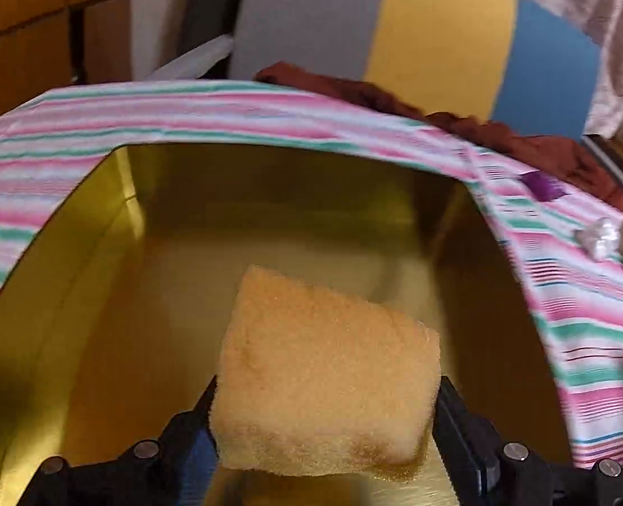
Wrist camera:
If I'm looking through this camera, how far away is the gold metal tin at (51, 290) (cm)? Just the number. 17.0
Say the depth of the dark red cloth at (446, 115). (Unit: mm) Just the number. 480
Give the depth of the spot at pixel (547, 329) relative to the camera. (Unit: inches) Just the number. 8.9
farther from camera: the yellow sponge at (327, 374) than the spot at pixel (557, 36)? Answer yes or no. no
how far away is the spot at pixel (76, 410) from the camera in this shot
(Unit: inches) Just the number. 5.4
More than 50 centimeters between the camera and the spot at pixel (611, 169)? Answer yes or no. yes
